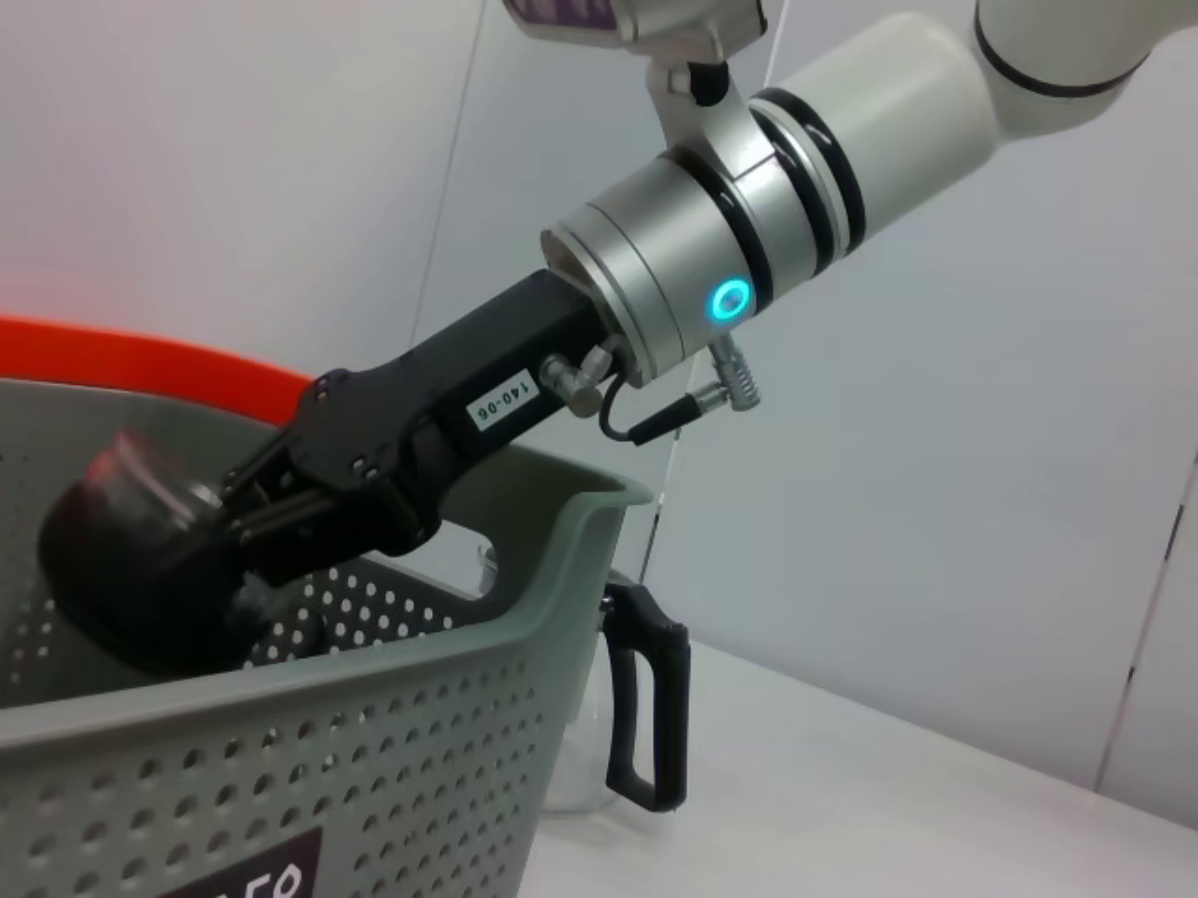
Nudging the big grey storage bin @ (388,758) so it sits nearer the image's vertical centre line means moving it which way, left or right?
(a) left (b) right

(b)

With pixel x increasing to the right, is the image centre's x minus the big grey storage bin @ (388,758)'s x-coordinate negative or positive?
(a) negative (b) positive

(b)

